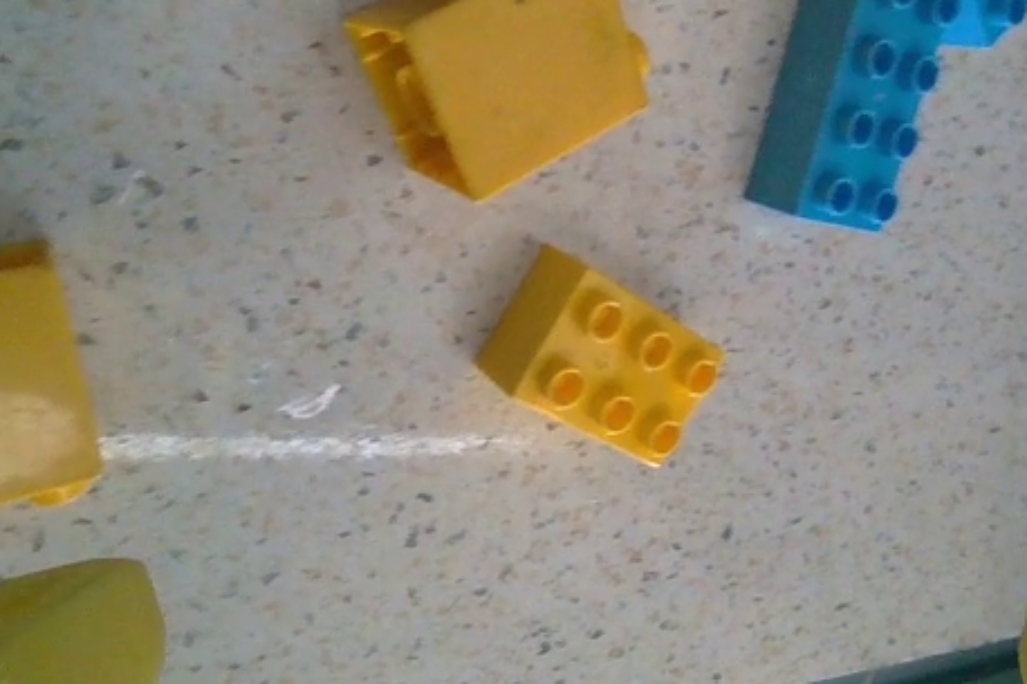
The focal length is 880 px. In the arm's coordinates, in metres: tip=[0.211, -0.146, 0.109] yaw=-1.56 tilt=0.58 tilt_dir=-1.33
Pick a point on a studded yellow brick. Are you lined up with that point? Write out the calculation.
Studded yellow brick: at (599, 355)
Where the gripper would land: (319, 322)
Gap right in the picture ≈ 0.053 m
Gap up in the picture ≈ -0.012 m
Picture right, in the arm's axes = (cos(yaw), sin(yaw)) = (cos(-1.56), sin(-1.56)) = (0.011, -1.000)
Picture up, in the arm's axes = (-sin(yaw), cos(yaw)) = (1.000, 0.011)
Move = gap right · picture right + gap up · picture up = 0.053 · (0.011, -1.000) + (-0.012) · (1.000, 0.011) = (-0.011, -0.053) m
Goal = tip + move = (0.211, -0.146) + (-0.011, -0.053) = (0.200, -0.199) m
Length of the move = √((-0.011)² + (-0.053)²) = 0.054 m
Lined up (within 0.02 m)? 0.054 ≥ 0.02, so no
